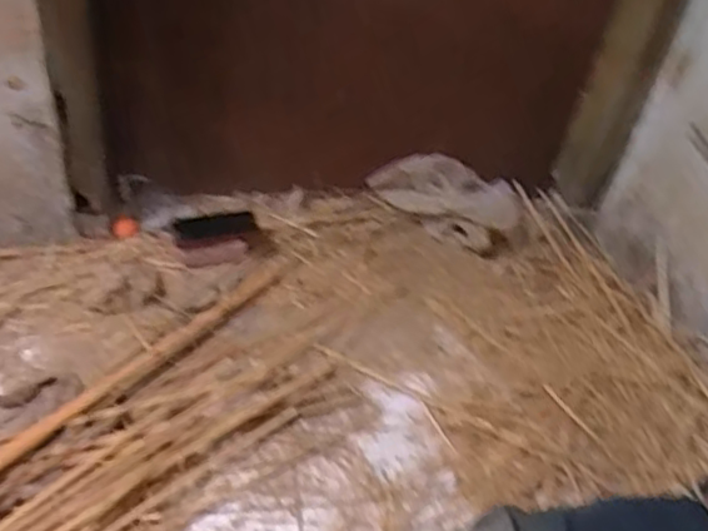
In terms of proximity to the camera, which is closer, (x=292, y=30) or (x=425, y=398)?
(x=425, y=398)

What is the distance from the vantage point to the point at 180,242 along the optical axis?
1.207m

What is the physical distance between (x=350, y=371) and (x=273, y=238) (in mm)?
292

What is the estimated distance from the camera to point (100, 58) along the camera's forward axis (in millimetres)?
1257

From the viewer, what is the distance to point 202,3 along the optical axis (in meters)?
1.210

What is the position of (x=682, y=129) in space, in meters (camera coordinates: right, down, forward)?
(0.502, -0.207, 1.158)

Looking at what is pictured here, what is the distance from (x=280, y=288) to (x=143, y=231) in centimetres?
24.8

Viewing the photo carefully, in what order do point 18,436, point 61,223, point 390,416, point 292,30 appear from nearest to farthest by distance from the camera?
point 18,436, point 390,416, point 61,223, point 292,30

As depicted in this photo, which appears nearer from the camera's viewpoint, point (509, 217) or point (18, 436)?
point (18, 436)

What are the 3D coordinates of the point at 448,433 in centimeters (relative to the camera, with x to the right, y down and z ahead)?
(12.8, 22.9, 103.0)

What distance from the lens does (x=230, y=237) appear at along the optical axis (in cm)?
123.9

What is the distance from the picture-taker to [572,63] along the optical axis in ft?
4.321

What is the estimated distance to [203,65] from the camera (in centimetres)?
131.4

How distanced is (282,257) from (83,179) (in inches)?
17.41

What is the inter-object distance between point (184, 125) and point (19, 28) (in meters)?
0.425

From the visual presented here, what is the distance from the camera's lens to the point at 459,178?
133.7 cm

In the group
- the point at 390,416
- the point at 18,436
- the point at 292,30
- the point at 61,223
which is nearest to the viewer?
the point at 18,436

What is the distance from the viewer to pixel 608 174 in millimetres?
1371

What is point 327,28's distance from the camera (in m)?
1.327

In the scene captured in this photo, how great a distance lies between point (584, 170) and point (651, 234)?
239 millimetres

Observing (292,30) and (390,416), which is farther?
(292,30)

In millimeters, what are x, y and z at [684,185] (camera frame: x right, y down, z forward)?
(504, -121, 1156)

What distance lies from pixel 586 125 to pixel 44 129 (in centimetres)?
90.6
